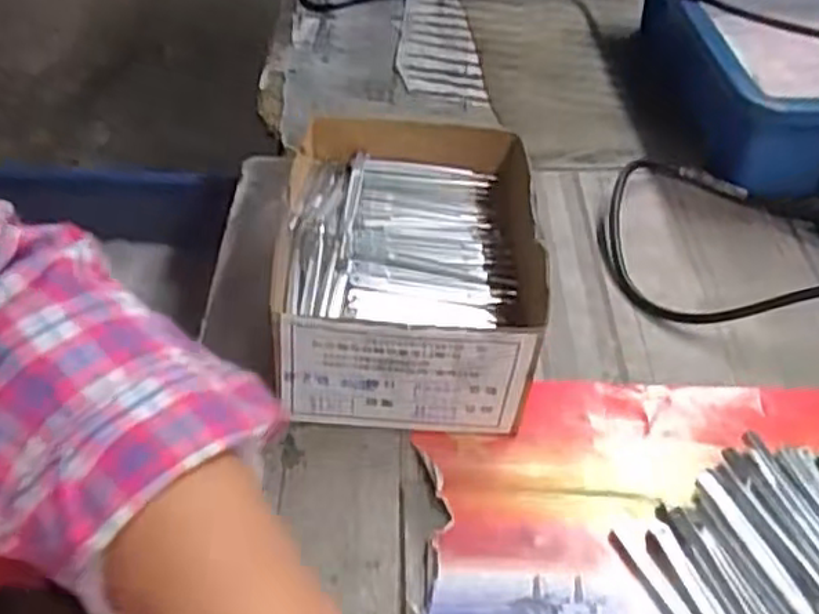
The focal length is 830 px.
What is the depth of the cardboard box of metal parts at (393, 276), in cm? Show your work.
Edge pixels: (405, 118), (405, 430)
Actual span: about 16.0 cm
Apparent span = 430 - 118 = 312 px
Distance = focal length * actual span / apparent span = 830 * 16.0 / 312 = 42.6 cm
